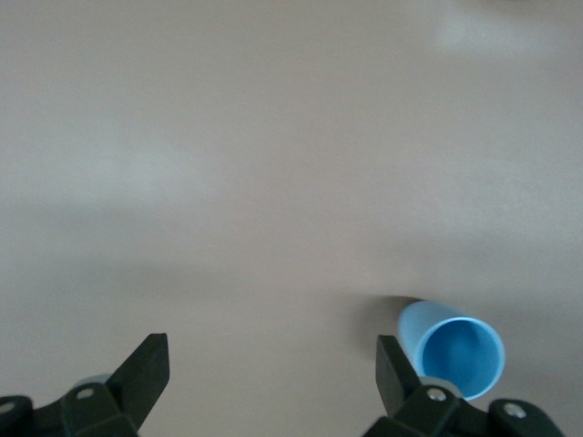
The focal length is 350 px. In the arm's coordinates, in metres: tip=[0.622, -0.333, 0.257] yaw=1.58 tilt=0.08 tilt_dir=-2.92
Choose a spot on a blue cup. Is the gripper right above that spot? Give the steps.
Blue cup: at (450, 346)
Where the gripper would land: (289, 274)
Offset right in the image ≈ 0.170 m
Offset up in the image ≈ -0.076 m
Image right, in the arm's axes = (cos(yaw), sin(yaw)) = (cos(1.58), sin(1.58)) = (-0.009, 1.000)
Image up, in the arm's axes = (-sin(yaw), cos(yaw)) = (-1.000, -0.009)
Move = offset right · image right + offset up · image up = 0.170 · (-0.009, 1.000) + (-0.076) · (-1.000, -0.009) = (0.074, 0.171) m
Target = tip + move = (0.622, -0.333) + (0.074, 0.171) = (0.696, -0.162) m
Length of the move = √(0.074² + 0.171²) = 0.186 m
Lined up (within 0.02 m)? 0.186 ≥ 0.02, so no
